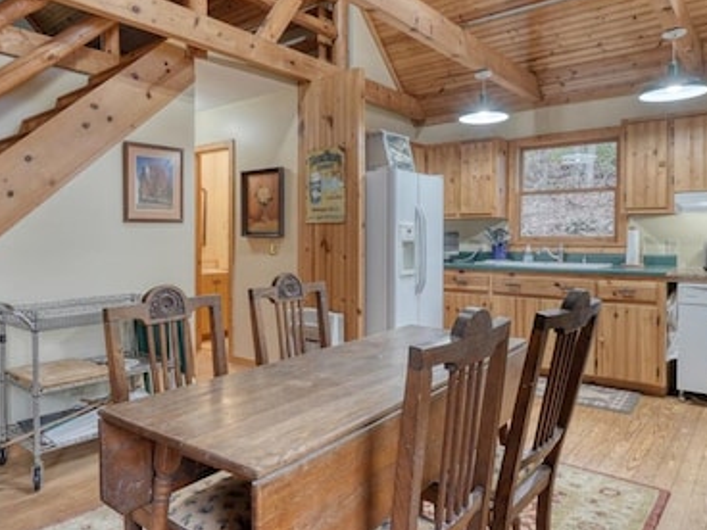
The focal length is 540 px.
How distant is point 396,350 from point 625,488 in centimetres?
152

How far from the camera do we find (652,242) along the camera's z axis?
4.93 m

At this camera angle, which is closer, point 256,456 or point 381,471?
point 256,456

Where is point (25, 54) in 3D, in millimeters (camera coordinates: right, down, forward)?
(-1843, -1184, 2901)

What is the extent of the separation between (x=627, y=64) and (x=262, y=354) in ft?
14.2

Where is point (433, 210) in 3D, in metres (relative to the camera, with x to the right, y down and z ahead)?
(0.65, -0.46, 4.56)

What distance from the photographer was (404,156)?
4632 millimetres

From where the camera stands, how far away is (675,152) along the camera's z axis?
4553 mm

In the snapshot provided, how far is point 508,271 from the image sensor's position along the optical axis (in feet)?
15.9

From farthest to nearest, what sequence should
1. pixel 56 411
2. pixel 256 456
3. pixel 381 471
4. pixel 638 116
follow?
1. pixel 638 116
2. pixel 56 411
3. pixel 381 471
4. pixel 256 456

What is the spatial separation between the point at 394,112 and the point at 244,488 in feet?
15.7

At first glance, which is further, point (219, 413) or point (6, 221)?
point (6, 221)

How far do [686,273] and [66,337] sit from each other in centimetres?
435

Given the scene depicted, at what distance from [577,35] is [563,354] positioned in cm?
402

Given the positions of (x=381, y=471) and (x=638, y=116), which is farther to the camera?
(x=638, y=116)

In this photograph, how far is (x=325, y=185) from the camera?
4.21 metres

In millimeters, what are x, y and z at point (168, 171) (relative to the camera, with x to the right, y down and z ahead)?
(-1297, -653, 3689)

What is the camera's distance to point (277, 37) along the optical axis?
3897 millimetres

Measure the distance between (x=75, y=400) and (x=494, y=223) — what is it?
420 cm

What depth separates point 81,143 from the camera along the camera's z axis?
3.10 metres

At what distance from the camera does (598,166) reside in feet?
17.1

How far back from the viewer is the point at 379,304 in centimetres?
419

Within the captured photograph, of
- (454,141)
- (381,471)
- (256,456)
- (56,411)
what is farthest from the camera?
(454,141)
